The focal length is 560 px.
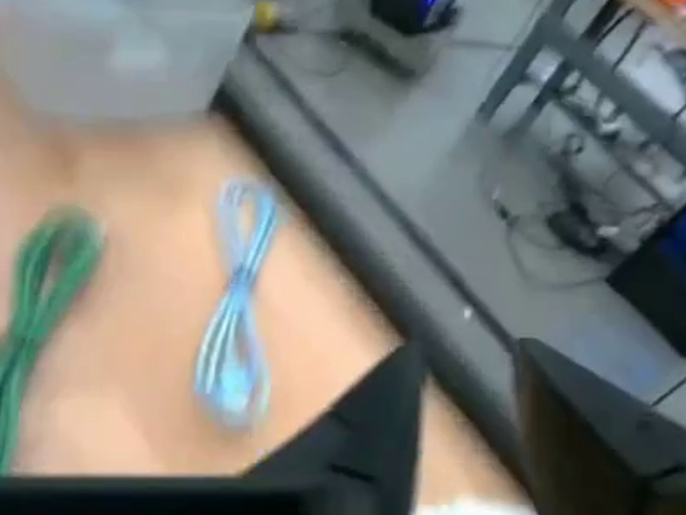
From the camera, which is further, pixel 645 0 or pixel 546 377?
pixel 645 0

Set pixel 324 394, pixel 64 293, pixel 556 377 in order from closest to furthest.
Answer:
pixel 556 377
pixel 64 293
pixel 324 394

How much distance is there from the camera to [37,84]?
33.9 centimetres

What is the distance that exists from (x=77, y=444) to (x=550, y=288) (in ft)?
6.477

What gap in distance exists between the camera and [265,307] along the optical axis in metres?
0.341

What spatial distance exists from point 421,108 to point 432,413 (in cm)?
235.6

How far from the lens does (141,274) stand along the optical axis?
0.324 meters

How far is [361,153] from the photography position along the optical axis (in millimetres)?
2078

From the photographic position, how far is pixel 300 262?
0.378 metres

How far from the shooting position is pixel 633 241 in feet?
7.750

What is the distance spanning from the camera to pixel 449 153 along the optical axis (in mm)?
2365

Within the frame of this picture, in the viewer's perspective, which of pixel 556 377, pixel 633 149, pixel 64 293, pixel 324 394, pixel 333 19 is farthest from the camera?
pixel 333 19

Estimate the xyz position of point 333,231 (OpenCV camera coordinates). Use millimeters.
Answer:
(-5, -18, 392)

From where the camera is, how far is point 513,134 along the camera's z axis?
9.054ft

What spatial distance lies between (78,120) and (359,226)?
18.5 cm

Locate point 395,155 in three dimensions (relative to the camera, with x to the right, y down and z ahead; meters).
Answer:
(0.211, -0.396, 2.172)

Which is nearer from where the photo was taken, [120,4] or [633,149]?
[120,4]

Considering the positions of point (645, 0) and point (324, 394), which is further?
point (645, 0)

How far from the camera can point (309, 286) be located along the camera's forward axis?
367 millimetres

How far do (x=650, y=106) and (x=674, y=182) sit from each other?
15.25 inches

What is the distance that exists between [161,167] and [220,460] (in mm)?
201

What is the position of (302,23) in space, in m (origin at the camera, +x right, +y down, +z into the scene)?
(-0.175, -1.060, 2.591)

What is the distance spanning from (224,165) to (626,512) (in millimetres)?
381
